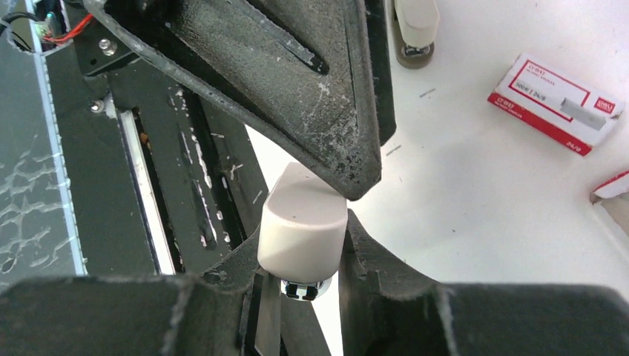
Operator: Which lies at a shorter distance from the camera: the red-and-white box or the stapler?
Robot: the stapler
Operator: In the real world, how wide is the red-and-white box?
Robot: 3.7 centimeters
